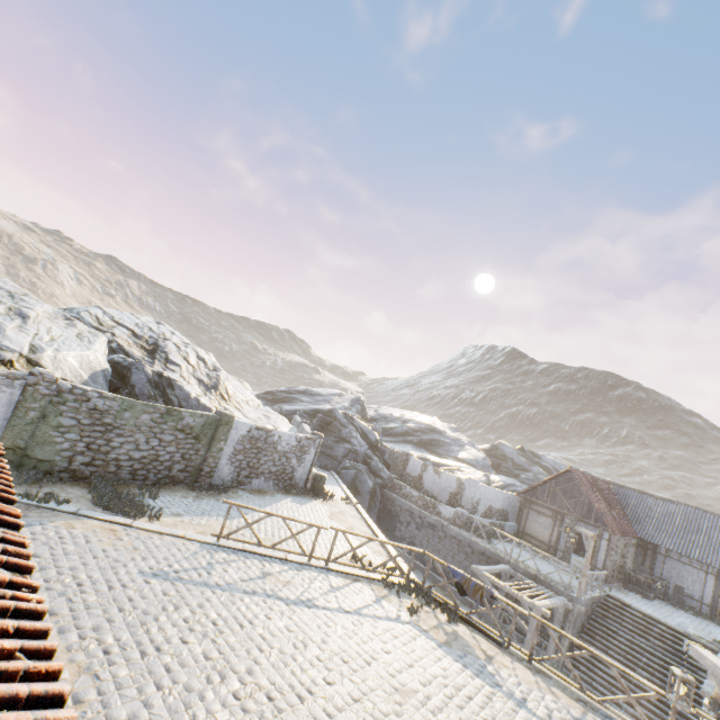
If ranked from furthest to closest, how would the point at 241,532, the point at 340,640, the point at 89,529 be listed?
the point at 241,532 → the point at 89,529 → the point at 340,640

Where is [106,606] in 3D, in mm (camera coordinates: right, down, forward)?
(-4897, 4767, 6949)

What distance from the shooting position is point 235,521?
1283 cm

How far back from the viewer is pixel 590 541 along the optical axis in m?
17.4

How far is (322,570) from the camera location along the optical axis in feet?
37.1

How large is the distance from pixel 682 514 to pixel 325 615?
27639mm

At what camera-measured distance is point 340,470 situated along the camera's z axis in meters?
27.0

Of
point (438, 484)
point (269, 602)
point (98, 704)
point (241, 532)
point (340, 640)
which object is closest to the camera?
point (98, 704)

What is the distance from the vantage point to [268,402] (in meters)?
38.3

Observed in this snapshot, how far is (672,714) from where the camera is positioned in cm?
812

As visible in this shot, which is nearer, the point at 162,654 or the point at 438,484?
the point at 162,654

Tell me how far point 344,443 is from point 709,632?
901 inches

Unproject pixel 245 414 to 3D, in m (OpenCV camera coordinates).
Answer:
(-7.45, 3.56, 23.48)

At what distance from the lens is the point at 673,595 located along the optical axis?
2234 cm

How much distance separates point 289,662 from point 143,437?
9499 mm

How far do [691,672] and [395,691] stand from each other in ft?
57.2

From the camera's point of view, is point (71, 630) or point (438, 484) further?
point (438, 484)

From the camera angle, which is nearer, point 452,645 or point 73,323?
point 452,645

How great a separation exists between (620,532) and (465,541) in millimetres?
9391

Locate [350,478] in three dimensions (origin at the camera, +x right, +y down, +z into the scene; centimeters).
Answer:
(-71, 878, 2662)

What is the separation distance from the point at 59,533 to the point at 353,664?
760 centimetres

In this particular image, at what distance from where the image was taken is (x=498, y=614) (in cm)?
1867

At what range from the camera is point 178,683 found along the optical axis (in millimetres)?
5848
